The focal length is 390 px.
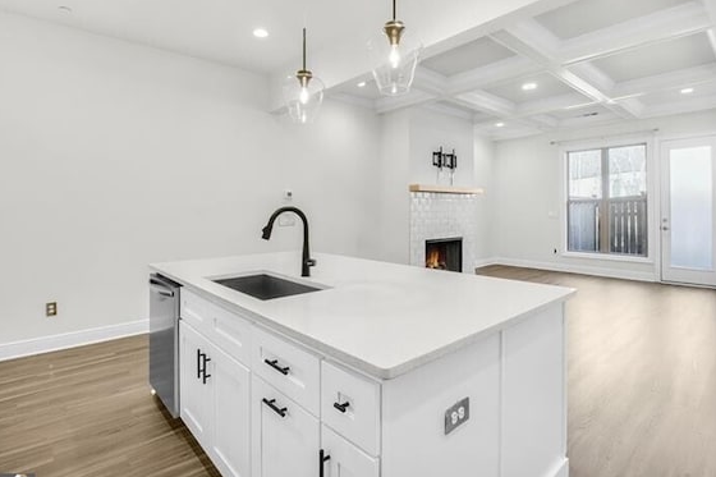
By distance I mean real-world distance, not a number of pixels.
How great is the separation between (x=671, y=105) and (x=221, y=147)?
6.41 m

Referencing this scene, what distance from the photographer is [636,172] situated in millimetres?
6346

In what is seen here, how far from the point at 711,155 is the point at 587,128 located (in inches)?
70.0

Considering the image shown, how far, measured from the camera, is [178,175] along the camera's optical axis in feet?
12.9

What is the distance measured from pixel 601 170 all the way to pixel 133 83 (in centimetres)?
716

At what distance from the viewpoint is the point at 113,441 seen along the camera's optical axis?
2.06m

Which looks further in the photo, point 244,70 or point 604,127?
point 604,127

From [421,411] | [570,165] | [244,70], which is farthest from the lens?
[570,165]

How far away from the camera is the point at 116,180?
3605mm

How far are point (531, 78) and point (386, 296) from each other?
4239 millimetres

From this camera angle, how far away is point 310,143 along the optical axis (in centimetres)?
489

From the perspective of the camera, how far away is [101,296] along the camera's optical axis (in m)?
3.59

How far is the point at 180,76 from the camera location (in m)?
3.89

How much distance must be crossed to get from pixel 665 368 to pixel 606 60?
10.7 ft

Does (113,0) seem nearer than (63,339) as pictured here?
Yes

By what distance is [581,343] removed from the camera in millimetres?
3401

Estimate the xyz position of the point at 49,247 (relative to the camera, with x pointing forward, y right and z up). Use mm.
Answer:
(3330, -2607, -73)

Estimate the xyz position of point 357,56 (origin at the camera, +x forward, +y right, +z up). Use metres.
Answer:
(3.39, 0.00, 1.61)

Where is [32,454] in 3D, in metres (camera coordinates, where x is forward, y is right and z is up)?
(1.96, -1.60, -1.06)

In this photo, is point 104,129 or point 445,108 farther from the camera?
point 445,108

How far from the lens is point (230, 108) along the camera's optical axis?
166 inches

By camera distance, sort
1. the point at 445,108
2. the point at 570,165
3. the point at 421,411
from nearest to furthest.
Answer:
the point at 421,411, the point at 445,108, the point at 570,165

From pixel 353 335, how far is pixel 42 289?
3464 millimetres
